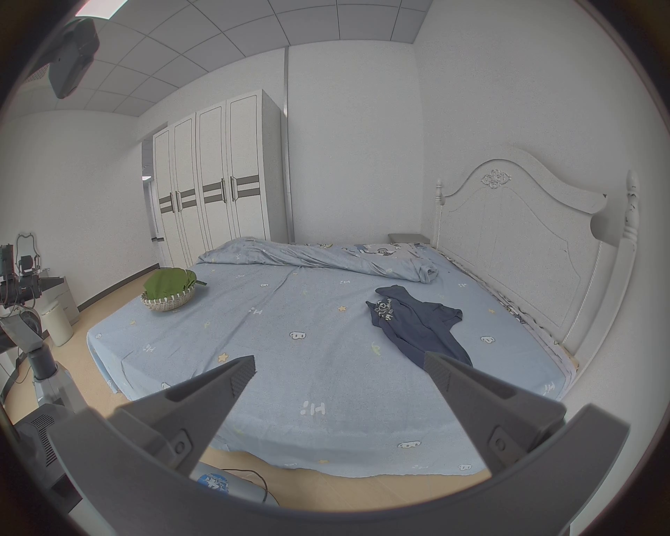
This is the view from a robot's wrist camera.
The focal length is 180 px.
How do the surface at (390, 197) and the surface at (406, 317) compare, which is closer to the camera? The surface at (406, 317).
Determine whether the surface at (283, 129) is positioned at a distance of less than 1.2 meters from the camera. No.
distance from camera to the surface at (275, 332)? 0.56 meters.
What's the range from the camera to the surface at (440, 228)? 1.36 meters.
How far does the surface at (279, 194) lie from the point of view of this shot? 1.83 meters.
